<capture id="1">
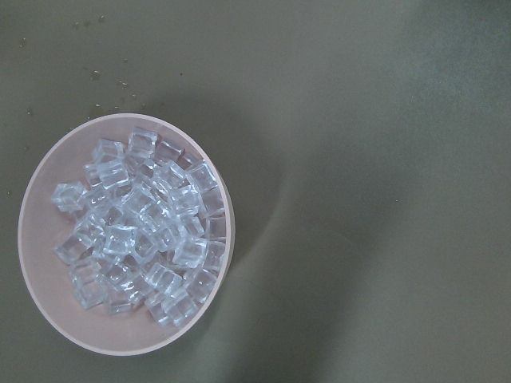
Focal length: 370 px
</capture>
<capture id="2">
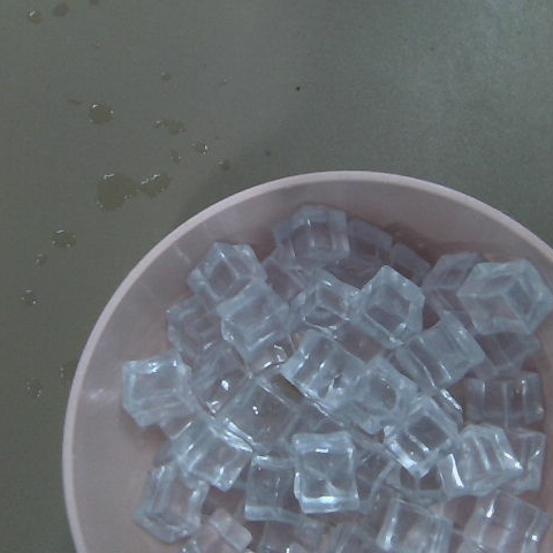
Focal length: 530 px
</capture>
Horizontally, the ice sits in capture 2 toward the right.
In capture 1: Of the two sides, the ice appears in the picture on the left.
